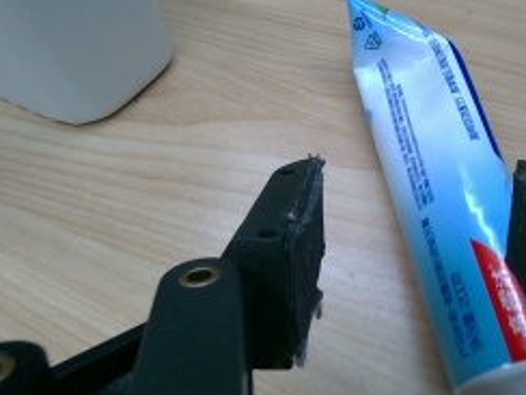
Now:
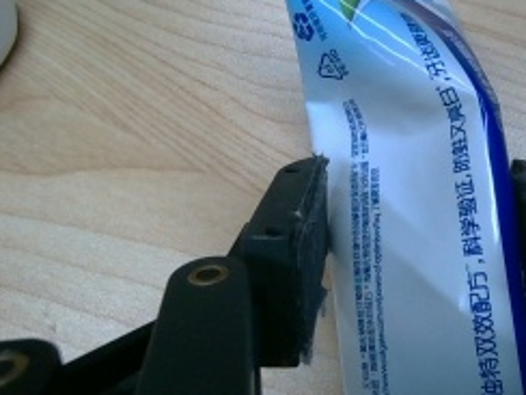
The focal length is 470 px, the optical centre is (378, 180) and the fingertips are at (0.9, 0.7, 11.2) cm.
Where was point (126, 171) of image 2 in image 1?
[237, 121]
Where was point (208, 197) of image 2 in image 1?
[290, 130]
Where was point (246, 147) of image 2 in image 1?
[312, 107]
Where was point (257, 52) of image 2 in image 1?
[317, 67]
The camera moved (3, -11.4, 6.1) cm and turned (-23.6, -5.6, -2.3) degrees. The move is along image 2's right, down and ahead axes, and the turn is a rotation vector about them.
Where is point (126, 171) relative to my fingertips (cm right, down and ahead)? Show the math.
Same point in image 1: (237, 121)
Lens distortion: small
Corrected for the turn = (237, 121) rotated by (23.6, 5.6, 2.3) degrees = (276, -101)
Disparity in y = -101 - 171 = -272 px
Pixels from centre = -101 - 180 = -281 px
Depth = (focal length × move down - pixels from centre × move ahead) / disparity = (470 × (-11.4) - (-281) × 6.1) / (-272) = (-5358 - (-1714.1)) / (-272) = -3643.9 / (-272) = 13.4 cm
Right of the camera = (x - centre x) × depth / focal length = (126 - 378) × 13.4 / 470 = -7.2 cm
Down from the camera = (y - centre y) × depth / focal length = (171 - 180) × 13.4 / 470 = -0.3 cm
Offset = (right, down, depth) - fingertips = (-7.2, -0.3, 13.4) - (0.9, 0.7, 11.2) = (-8.1, -1.0, 2.2) cm
If I closed now, would that point be between the fingertips? no
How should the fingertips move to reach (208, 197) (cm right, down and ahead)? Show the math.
Same point in image 1: (290, 130)
Lens distortion: small
Corrected for the turn = (290, 130) rotated by (23.6, 5.6, 2.3) degrees = (335, -89)
Disparity in y = -89 - 197 = -286 px
Pixels from centre = -89 - 180 = -269 px
Depth = (focal length × move down - pixels from centre × move ahead) / disparity = (470 × (-11.4) - (-269) × 6.1) / (-286) = (-5358 - (-1640.9)) / (-286) = -3717.1 / (-286) = 13.0 cm
Right of the camera = (x - centre x) × depth / focal length = (208 - 378) × 13.0 / 470 = -4.7 cm
Down from the camera = (y - centre y) × depth / focal length = (197 - 180) × 13.0 / 470 = 0.5 cm
Offset = (right, down, depth) - fingertips = (-4.7, 0.5, 13.0) - (0.9, 0.7, 11.2) = (-5.6, -0.2, 1.8) cm
If I closed now, would that point be between the fingertips? no
